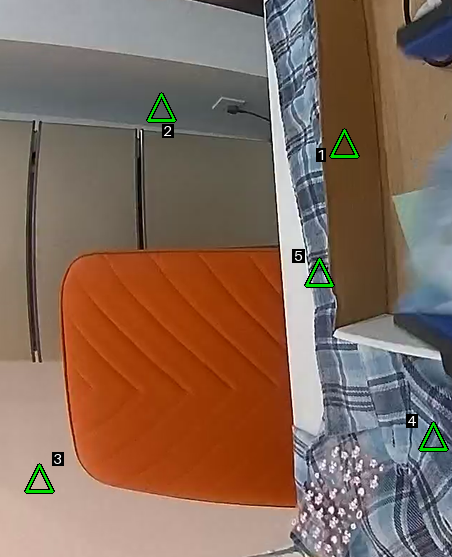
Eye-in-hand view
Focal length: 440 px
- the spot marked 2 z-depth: 138.8 centimeters
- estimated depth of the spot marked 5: 31.7 centimeters
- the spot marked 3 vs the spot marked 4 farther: The spot marked 3
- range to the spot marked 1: 23.8 centimeters
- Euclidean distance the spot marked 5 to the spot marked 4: 14.8 centimeters
